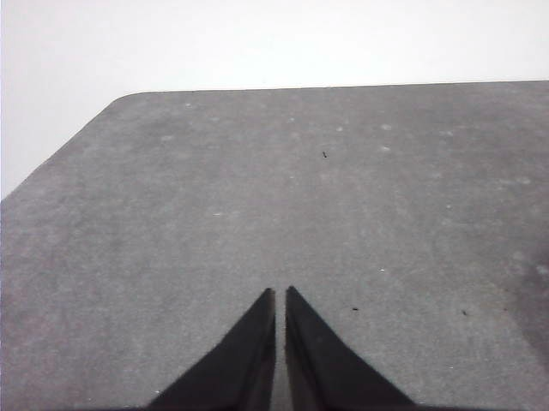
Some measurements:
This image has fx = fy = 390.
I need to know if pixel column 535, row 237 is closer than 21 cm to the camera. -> no
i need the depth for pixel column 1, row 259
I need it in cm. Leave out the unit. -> 32.6
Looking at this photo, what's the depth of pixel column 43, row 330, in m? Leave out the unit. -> 0.262
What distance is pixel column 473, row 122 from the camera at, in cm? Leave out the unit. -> 54.8
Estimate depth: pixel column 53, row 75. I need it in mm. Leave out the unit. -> 678
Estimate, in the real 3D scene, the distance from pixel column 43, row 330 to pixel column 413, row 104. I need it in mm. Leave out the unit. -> 569
